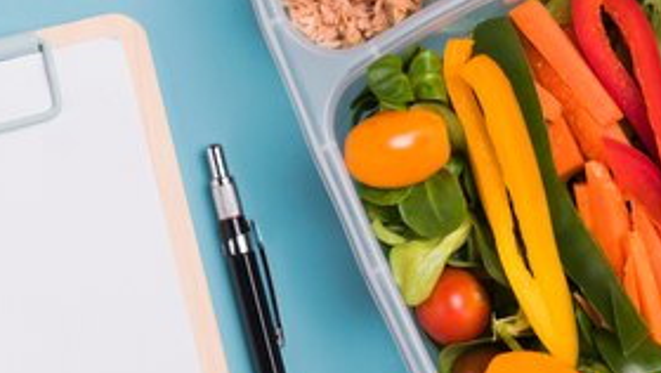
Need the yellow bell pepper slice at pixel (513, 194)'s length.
10.0 cm.
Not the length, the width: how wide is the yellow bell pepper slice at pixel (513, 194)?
1.9 cm.
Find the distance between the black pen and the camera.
71.1 cm.
